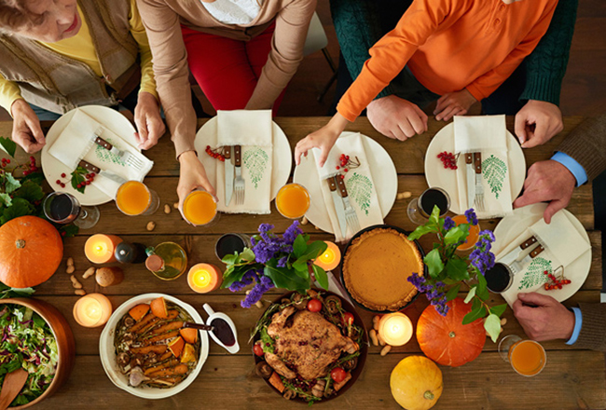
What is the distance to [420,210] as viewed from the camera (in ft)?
3.83

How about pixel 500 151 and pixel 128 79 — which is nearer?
pixel 500 151

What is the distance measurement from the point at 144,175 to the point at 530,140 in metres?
1.29

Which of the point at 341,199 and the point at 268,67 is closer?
the point at 341,199

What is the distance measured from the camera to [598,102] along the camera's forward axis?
2336 millimetres

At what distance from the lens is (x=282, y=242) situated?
83 cm

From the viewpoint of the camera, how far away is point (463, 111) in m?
1.34

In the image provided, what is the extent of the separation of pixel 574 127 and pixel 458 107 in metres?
0.39

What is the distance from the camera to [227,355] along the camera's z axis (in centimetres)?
113

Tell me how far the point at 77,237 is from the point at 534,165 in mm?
1520

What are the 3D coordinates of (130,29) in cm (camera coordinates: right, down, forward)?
(-66, -68, 140)

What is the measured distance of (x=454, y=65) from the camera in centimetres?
134

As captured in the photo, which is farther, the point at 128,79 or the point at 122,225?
the point at 128,79

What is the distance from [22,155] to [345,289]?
3.84ft

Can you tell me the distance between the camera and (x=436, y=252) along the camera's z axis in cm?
81

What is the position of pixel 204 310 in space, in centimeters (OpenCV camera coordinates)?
(-31, 34, 116)

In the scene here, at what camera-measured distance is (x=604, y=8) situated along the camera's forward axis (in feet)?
7.87

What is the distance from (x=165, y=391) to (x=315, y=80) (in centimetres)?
197

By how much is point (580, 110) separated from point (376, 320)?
2179mm

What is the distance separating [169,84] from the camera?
1.30 metres

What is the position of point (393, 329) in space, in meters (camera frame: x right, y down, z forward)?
(0.27, 0.37, 1.09)
